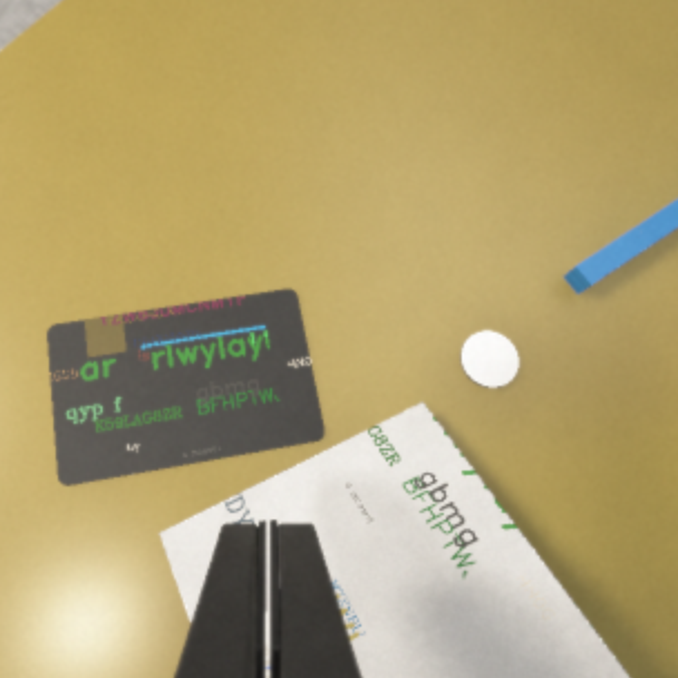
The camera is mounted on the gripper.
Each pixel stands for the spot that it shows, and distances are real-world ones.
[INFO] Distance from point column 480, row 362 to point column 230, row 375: 8.5 centimeters
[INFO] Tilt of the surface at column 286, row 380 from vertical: 90°
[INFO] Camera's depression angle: 71°
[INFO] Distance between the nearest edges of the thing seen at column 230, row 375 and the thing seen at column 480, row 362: 5.0 centimeters
